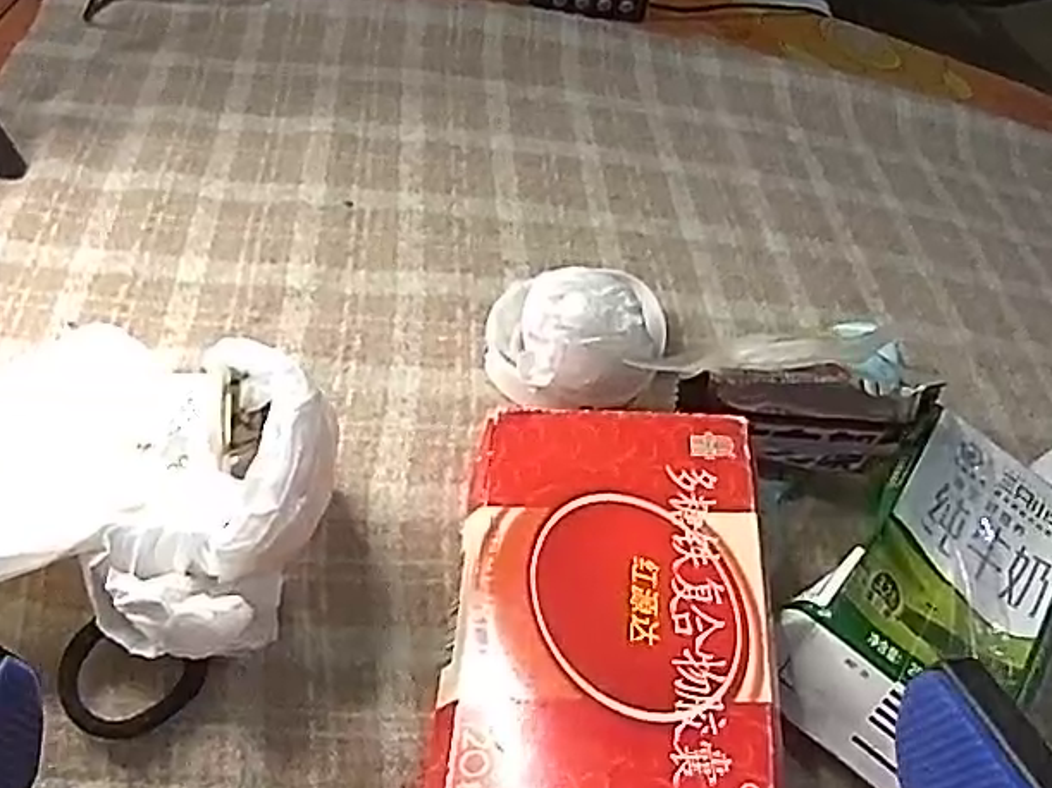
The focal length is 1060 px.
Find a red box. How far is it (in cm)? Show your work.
Location: (612, 646)
Edges: (446, 668), (773, 668)
Size in pixels = 773 − 446 = 327 px
True size ≈ 7.9 cm
Distance = focal length × true size ÷ size in pixels = 1060 × 7.9 ÷ 327 = 25.6 cm
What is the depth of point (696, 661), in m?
0.241
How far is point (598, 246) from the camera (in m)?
0.408
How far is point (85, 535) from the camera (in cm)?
23.5
